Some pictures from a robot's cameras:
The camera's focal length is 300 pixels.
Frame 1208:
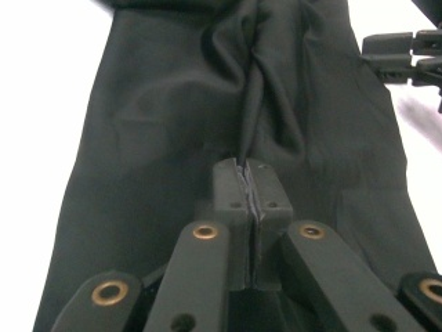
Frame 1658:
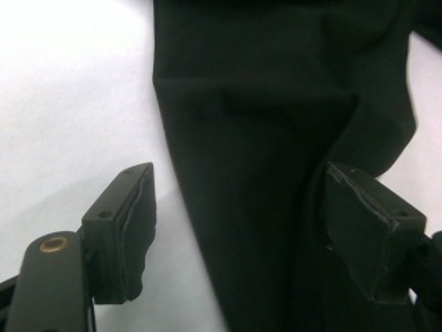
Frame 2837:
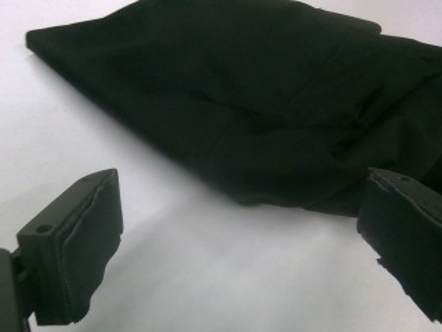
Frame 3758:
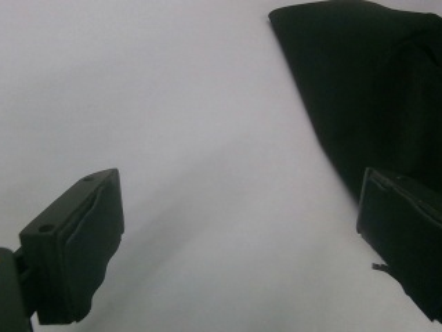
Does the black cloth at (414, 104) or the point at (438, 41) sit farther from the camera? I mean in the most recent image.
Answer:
The point at (438, 41).
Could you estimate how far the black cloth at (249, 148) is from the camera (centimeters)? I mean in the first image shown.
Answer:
16.8 centimetres.
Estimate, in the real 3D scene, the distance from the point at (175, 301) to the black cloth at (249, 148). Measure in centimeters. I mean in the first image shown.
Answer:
12.3 centimetres.
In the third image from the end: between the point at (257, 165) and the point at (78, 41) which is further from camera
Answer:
The point at (78, 41).
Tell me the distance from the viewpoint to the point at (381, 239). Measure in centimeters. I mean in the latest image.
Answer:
8.8 centimetres.
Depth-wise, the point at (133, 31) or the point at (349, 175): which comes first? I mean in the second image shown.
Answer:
The point at (349, 175).
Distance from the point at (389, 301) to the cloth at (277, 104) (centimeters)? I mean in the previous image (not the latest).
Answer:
11.7 centimetres.
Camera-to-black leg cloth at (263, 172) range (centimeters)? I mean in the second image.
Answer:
11.7 centimetres.
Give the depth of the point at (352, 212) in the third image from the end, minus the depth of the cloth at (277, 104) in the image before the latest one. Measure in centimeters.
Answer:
-10.0 centimetres.
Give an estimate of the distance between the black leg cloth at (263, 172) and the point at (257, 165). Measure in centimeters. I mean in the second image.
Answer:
0.3 centimetres.
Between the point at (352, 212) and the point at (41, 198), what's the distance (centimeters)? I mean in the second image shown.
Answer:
10.9 centimetres.
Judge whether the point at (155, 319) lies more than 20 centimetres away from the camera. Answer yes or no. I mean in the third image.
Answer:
No.
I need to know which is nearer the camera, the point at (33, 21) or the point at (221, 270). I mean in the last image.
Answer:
The point at (221, 270).
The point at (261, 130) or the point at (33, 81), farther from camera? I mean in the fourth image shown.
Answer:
The point at (261, 130).
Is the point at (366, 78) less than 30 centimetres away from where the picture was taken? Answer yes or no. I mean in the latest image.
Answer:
Yes.
